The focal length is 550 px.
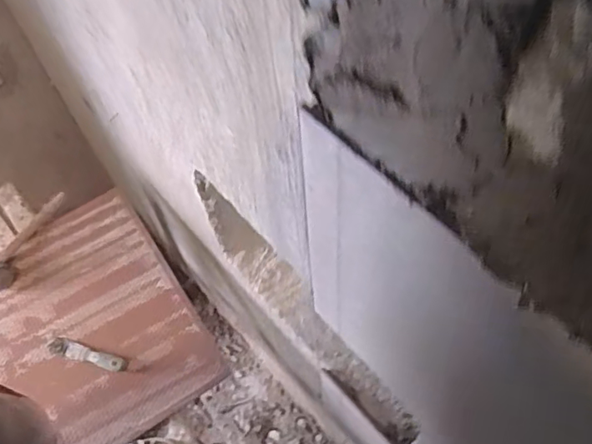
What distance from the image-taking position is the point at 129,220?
143.7 cm

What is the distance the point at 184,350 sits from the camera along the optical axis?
4.104 feet

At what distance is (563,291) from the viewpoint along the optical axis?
1.098 ft

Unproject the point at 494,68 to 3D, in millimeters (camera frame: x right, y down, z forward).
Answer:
(103, -79, 286)

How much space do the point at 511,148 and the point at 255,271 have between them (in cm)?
99.4

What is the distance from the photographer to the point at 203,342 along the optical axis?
1.255 m

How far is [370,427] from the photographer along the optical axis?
1.092 metres

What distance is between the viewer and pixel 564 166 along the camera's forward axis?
286 mm

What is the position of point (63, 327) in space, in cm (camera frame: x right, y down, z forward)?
(-55.5, 25.2, 131.8)

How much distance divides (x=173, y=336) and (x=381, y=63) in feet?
3.423

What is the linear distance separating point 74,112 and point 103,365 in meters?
0.884

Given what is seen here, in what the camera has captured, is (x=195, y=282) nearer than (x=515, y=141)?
No

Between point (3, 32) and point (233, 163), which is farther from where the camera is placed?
point (3, 32)

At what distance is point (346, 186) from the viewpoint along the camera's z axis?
0.477m

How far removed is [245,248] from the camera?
4.114ft

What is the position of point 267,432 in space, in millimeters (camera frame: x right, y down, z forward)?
(-109, 807, 2111)

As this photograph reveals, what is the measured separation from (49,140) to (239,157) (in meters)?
1.365

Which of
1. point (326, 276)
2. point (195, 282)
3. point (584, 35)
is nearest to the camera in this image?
point (584, 35)

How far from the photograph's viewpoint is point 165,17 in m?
0.624

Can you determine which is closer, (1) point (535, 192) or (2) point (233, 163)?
(1) point (535, 192)

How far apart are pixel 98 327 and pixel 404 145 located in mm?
1124

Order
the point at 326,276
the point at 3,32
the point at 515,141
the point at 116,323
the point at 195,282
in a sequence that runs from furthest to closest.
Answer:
the point at 195,282, the point at 3,32, the point at 116,323, the point at 326,276, the point at 515,141

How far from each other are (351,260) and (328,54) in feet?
0.863
